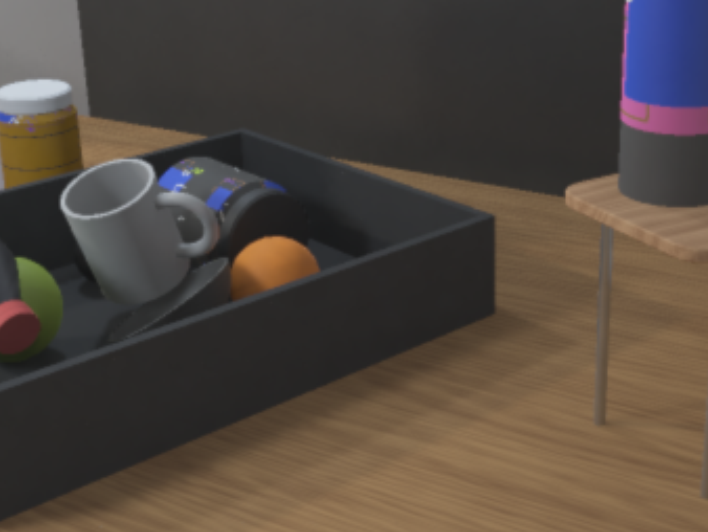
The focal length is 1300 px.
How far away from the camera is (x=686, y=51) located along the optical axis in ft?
2.129

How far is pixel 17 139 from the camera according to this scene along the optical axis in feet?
3.409

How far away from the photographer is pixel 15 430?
0.694 metres

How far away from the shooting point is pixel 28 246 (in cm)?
100.0

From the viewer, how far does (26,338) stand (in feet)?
2.553
